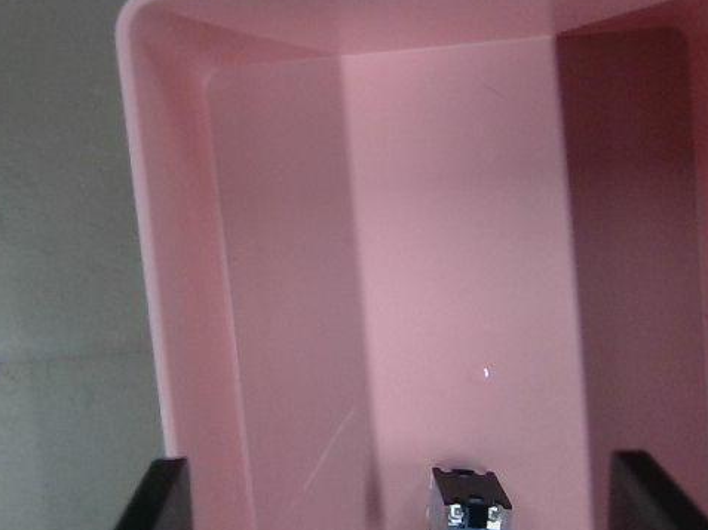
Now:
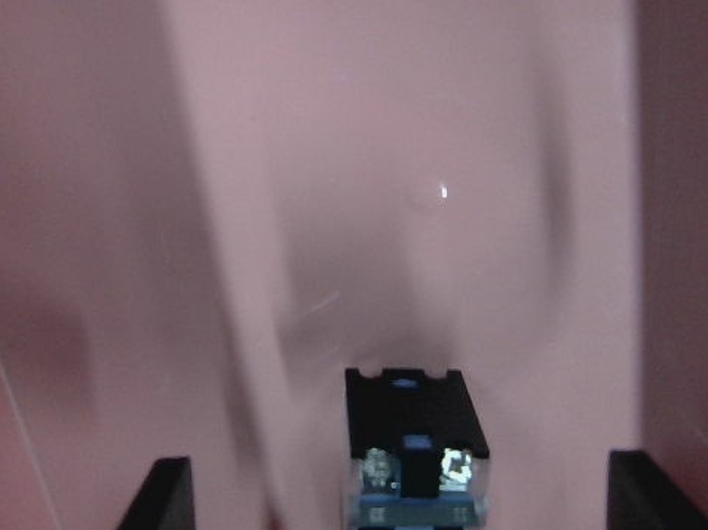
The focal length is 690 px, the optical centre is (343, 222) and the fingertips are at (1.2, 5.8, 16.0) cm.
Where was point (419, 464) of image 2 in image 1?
[477, 510]
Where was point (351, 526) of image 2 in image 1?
out of view
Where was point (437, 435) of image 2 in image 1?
[485, 496]
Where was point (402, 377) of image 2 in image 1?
[463, 474]
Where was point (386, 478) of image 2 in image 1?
[460, 519]
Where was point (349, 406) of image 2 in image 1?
[437, 485]
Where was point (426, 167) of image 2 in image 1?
[478, 359]
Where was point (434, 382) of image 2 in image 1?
[480, 476]
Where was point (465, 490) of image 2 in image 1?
[499, 529]
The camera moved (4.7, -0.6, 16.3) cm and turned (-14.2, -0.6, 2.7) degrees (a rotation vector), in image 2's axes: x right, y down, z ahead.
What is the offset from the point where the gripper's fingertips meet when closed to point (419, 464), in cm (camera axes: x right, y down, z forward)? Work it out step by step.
Match in image 1: (477, 510)
Lens distortion: small
Without the rotation = (477, 510) rotated by (14.2, 0.6, -2.7) degrees = (484, 319)
Disparity in y = 319 - 464 = -145 px
Pixels from centre = 319 - 222 = 97 px
Depth = (focal length × move down - pixels from centre × move ahead) / disparity = (690 × (-0.6) - 97 × 16.3) / (-145) = (-414 - 1581.1) / (-145) = -1995.1 / (-145) = 13.8 cm
Right of the camera = (x - centre x) × depth / focal length = (419 - 343) × 13.8 / 690 = 1.5 cm
Down from the camera = (y - centre y) × depth / focal length = (464 - 222) × 13.8 / 690 = 4.8 cm
From the fingertips = (right, down, depth) - fingertips = (1.5, 4.8, 13.8) - (1.2, 5.8, 16.0) = (0.3, -1.0, -2.2) cm
Between the fingers? maybe
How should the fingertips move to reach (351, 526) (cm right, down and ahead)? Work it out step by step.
Match in image 1: out of view, so can't triangulate
Estimated depth ≈ 14.5 cm
Right of the camera = (x - centre x) × depth / focal length = (351 - 343) × 14.5 / 690 = 0.2 cm
Down from the camera = (y - centre y) × depth / focal length = (526 - 222) × 14.5 / 690 = 6.4 cm
From the fingertips = (right, down, depth) - fingertips = (0.2, 6.4, 14.5) - (1.2, 5.8, 16.0) = (-1.0, 0.6, -1.5) cm
Between the fingers? yes
